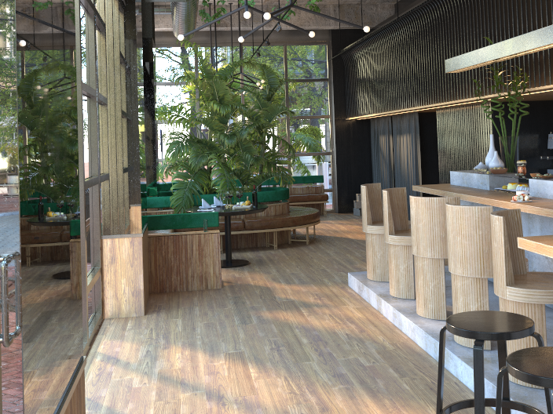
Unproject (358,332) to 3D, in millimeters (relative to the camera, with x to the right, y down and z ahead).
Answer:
(685, 1026, 5947)

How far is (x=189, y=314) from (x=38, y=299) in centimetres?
482

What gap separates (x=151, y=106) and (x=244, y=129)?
1463mm

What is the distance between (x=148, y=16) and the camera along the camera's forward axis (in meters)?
10.5

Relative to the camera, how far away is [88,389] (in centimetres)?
489

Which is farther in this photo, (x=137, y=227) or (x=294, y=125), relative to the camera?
(x=294, y=125)

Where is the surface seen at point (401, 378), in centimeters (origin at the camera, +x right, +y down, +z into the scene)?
(84, 113, 480)

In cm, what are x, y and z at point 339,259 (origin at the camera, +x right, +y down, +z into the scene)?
(85, 69, 949)

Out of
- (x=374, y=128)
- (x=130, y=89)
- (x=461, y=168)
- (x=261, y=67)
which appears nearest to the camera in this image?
(x=130, y=89)

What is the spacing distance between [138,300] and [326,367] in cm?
241

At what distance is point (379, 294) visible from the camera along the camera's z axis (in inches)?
261

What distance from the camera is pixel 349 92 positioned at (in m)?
14.8

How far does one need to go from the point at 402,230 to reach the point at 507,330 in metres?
3.42

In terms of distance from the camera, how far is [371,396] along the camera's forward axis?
14.8 feet

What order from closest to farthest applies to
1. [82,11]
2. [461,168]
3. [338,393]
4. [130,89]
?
[338,393]
[82,11]
[130,89]
[461,168]

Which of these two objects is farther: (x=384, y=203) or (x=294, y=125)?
(x=294, y=125)

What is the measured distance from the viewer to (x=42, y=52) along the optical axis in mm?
2115

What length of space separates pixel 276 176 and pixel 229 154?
0.85 m

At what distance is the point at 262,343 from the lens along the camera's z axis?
5.77 meters

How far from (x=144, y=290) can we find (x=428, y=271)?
279cm

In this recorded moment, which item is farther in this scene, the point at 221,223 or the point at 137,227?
the point at 221,223

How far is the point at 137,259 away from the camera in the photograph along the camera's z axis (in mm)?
6794

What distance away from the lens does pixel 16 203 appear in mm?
1815
